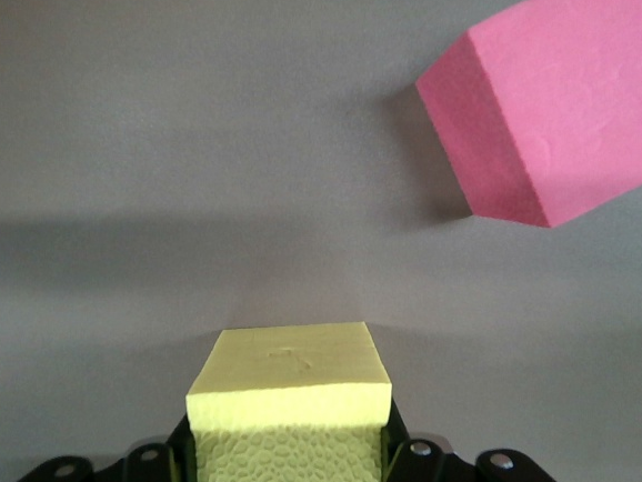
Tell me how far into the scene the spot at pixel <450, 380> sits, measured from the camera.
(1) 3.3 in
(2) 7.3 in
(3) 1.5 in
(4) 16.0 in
(2)
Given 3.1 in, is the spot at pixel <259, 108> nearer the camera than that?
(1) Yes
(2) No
(2)
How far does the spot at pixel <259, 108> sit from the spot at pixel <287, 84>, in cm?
1.4 cm
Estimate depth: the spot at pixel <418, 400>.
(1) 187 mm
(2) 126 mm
(1)
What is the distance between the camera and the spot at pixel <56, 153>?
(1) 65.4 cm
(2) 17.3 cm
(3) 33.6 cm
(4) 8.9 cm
(2)
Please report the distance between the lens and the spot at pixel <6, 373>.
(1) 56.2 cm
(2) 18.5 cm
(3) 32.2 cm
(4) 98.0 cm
(2)
